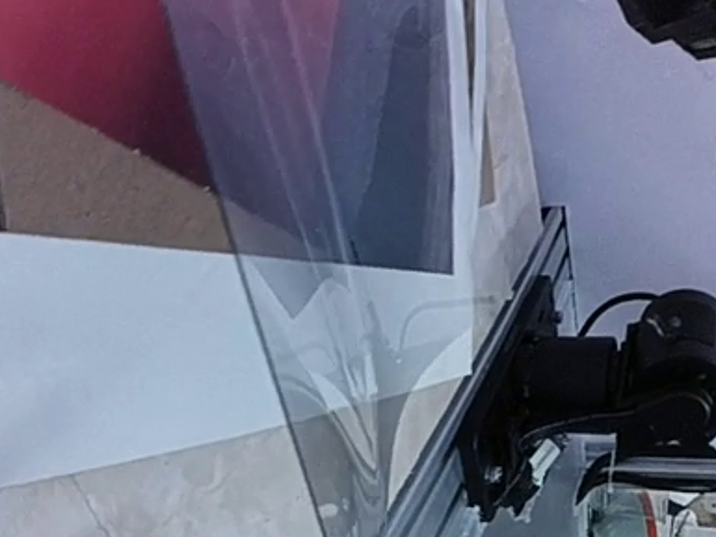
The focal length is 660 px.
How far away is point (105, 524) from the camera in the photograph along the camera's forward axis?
0.137 metres

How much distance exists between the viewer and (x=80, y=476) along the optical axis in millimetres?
132

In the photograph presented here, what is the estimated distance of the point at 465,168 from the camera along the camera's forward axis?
34.1 cm

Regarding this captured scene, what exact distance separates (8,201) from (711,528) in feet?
4.368

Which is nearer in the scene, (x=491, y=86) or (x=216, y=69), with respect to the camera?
(x=216, y=69)

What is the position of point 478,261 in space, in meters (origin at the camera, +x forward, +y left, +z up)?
(0.362, -0.067, 0.004)

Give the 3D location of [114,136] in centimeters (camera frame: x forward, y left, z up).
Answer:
(14.2, 5.6, 3.0)

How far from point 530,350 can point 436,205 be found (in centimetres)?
14.0

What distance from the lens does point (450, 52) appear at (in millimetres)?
331

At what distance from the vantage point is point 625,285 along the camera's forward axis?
22.69 inches

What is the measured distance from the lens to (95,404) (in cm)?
13.7

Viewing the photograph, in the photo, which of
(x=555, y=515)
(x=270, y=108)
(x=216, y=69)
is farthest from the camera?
(x=555, y=515)

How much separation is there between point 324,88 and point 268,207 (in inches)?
2.13

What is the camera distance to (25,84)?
0.120 metres

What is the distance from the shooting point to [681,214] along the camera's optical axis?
20.58 inches

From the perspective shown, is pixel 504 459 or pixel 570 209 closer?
pixel 504 459

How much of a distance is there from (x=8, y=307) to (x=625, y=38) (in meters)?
0.504
